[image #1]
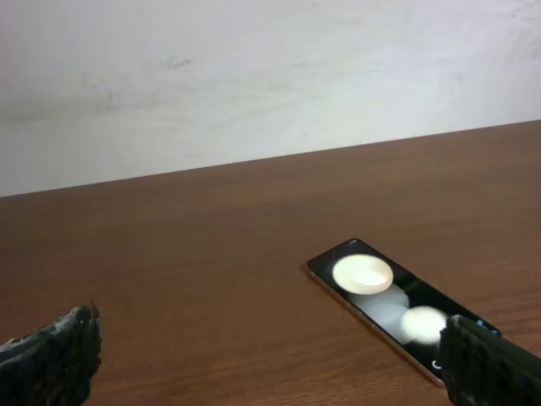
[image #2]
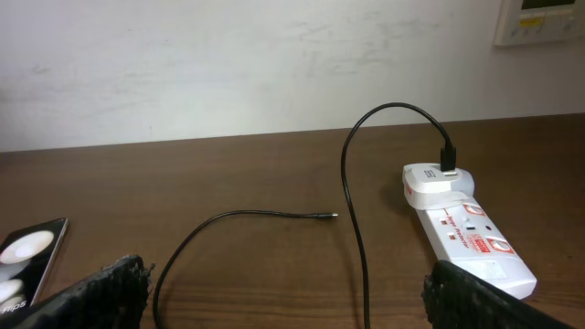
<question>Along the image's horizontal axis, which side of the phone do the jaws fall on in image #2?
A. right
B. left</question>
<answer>A.</answer>
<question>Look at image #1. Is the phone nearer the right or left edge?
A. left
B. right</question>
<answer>B.</answer>
